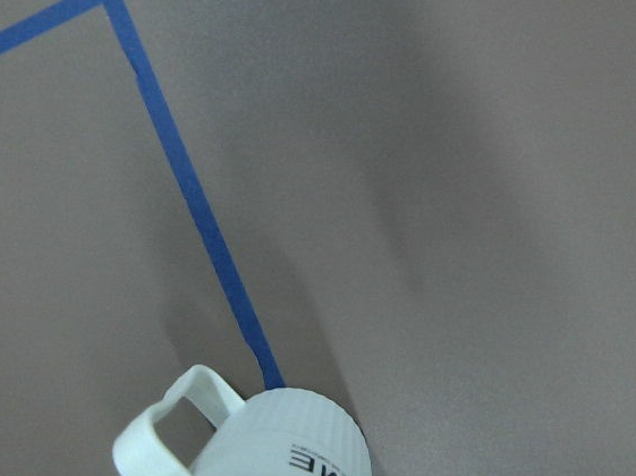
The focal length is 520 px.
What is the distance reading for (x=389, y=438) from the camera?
251 mm

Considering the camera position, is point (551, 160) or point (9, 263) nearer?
point (551, 160)

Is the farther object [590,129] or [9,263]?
[9,263]

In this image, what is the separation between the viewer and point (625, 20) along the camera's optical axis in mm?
234

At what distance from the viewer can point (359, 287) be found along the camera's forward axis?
25.0 cm

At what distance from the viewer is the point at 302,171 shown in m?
0.250

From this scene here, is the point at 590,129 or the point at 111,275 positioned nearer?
the point at 590,129

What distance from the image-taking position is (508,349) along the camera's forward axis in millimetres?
245

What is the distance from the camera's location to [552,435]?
0.802ft

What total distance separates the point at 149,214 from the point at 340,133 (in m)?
0.101

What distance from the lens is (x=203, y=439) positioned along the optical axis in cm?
26.0

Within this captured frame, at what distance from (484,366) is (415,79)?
0.452 feet

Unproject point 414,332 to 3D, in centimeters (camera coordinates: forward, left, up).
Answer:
(24.8, -4.6, -4.5)

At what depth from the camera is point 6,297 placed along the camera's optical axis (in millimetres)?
266

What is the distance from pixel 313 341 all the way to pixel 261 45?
0.470 feet

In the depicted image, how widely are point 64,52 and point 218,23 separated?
0.078 metres

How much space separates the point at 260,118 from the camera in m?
0.251

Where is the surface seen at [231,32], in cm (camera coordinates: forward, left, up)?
(25.0, 4.1, 9.8)

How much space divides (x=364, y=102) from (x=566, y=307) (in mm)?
133

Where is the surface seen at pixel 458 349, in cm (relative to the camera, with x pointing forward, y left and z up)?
(24.7, -6.6, -5.3)

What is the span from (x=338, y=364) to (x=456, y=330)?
0.058m
